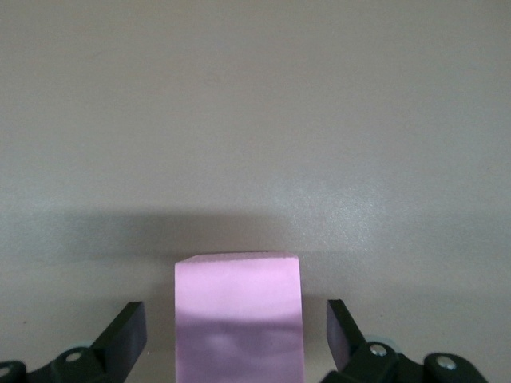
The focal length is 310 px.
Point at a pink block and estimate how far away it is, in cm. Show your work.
Location: (240, 329)
Opposite edges: (176, 318), (301, 317)
Size in pixels = sqrt((301 - 176)**2 + (318 - 317)**2) = 125 px
Actual size ~ 5.7 cm
Depth = focal length * actual size / size in pixels = 310 * 5.7 / 125 = 14.1 cm
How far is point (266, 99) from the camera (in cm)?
21.2
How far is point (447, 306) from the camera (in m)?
0.20
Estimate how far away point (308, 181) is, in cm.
20.7
